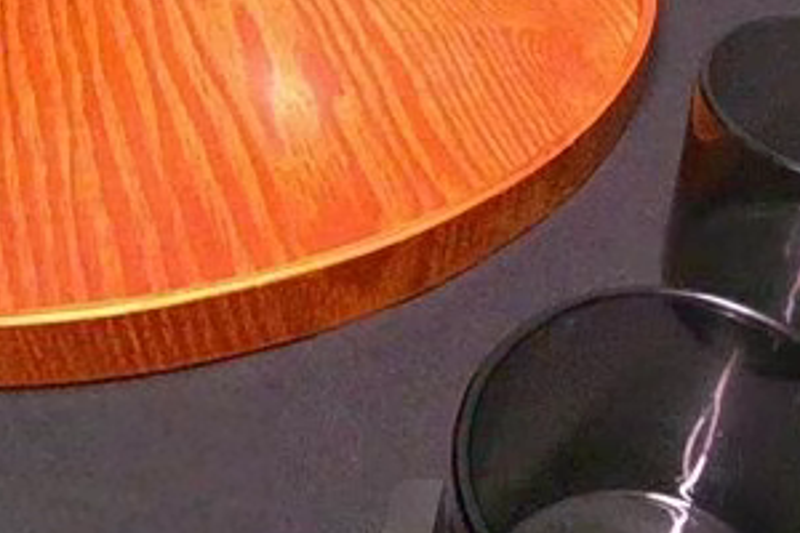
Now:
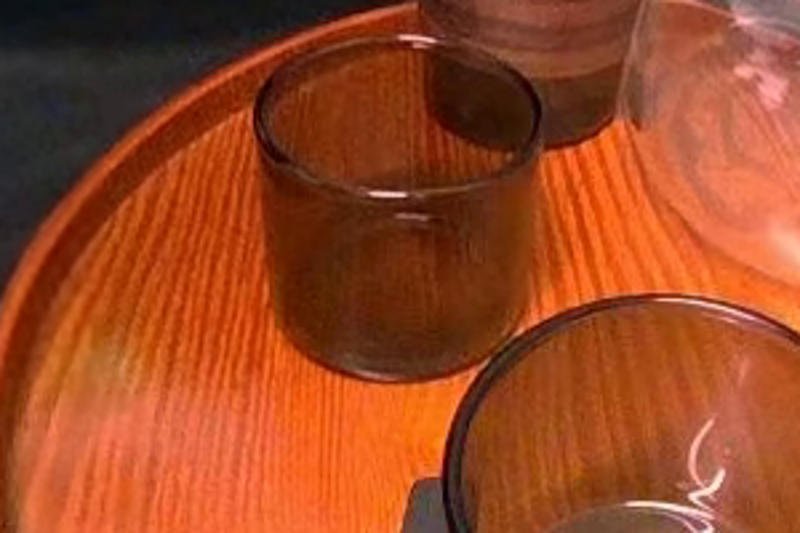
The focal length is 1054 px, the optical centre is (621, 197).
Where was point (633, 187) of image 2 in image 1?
out of view
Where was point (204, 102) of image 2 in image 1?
out of view
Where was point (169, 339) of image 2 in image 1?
out of view
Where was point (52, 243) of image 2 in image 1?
out of view
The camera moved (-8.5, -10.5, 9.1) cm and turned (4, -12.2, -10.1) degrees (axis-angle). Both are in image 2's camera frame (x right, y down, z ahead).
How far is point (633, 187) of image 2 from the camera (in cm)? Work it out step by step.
In image 1: out of view, so can't triangulate
Estimated depth: about 32.6 cm
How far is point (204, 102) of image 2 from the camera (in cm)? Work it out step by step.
In image 1: out of view, so can't triangulate
Estimated depth: about 31.8 cm
